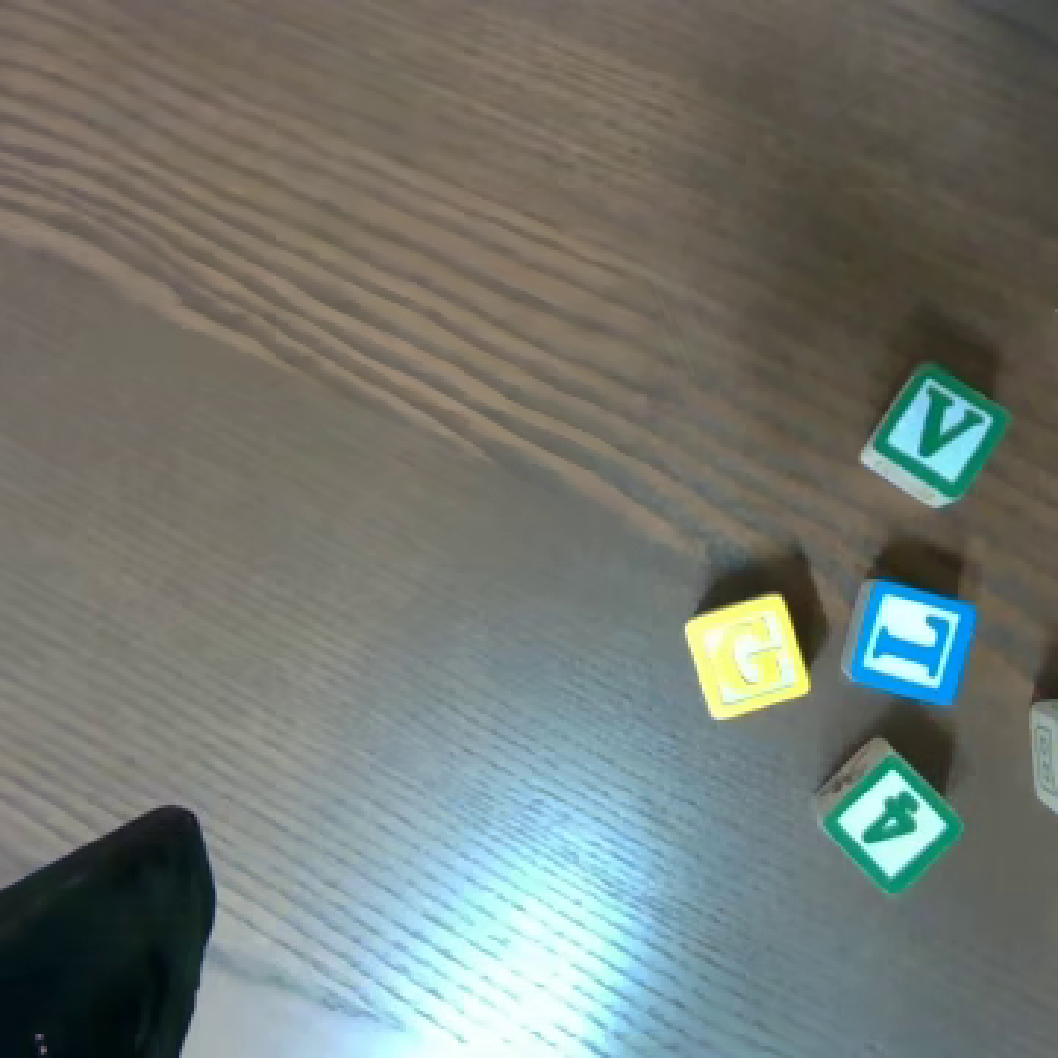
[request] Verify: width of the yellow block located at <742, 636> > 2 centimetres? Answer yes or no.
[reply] yes
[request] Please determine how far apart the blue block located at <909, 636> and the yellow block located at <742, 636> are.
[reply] 4.8 centimetres
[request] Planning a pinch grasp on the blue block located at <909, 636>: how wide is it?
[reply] 3.2 centimetres
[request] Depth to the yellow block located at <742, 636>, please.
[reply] 27.6 centimetres
